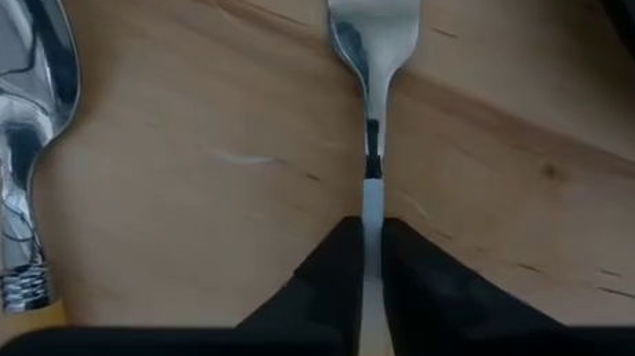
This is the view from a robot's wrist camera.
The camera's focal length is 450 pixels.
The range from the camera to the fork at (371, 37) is 9.3 cm.
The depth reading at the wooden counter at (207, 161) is 10.1 cm.
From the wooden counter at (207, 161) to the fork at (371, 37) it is 4.5 cm.
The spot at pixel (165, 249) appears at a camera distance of 10.5 cm.
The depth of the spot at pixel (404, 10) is 9.2 cm.
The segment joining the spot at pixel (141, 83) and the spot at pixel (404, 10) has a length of 5.9 cm.
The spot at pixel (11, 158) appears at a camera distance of 9.9 cm.
